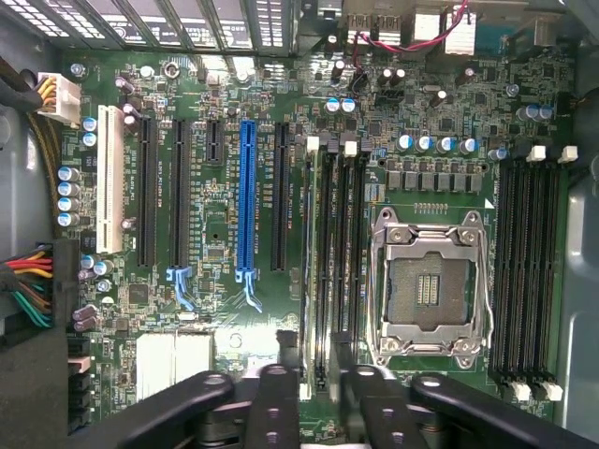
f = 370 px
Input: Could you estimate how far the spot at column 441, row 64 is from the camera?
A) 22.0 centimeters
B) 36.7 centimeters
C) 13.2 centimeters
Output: A)
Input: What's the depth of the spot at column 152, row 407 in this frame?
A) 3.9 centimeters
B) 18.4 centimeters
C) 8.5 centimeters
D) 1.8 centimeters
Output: C)
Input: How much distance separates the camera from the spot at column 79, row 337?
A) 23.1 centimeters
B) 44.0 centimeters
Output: A)
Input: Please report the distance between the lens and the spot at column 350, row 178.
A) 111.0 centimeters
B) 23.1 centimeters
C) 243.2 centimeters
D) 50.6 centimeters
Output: B)
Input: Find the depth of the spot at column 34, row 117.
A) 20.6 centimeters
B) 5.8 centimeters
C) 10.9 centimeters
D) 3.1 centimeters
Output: A)
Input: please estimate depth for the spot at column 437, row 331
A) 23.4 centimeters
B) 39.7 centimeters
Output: A)
